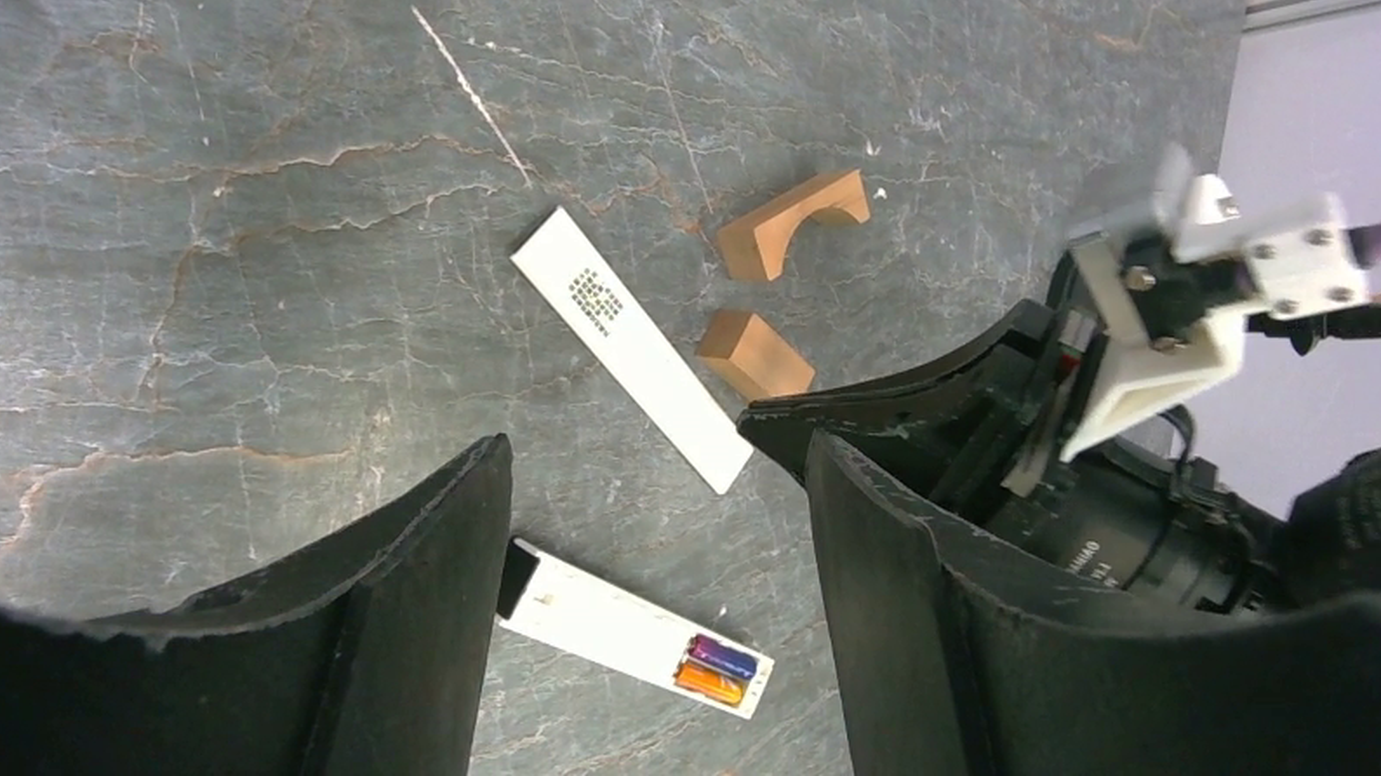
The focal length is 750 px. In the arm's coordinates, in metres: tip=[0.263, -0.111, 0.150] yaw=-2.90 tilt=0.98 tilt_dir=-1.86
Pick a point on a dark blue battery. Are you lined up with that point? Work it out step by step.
Dark blue battery: pixel (722, 655)
Where the gripper would land if lowered vertically: (417, 391)
Offset right in the image ≈ 0.128 m
Offset up in the image ≈ -0.125 m
Image right, in the arm's axes = (cos(yaw), sin(yaw)) = (cos(-2.90), sin(-2.90)) = (-0.971, -0.239)
Image up, in the arm's axes = (-sin(yaw), cos(yaw)) = (0.239, -0.971)
Move = offset right × image right + offset up × image up = 0.128 × (-0.971, -0.239) + (-0.125) × (0.239, -0.971) = (-0.154, 0.091) m
New position = tip + move = (0.263, -0.111) + (-0.154, 0.091) = (0.109, -0.020) m
Length of the move = √((-0.154)² + 0.091²) = 0.179 m
Lined up (within 0.02 m)? 0.179 ≥ 0.02, so no
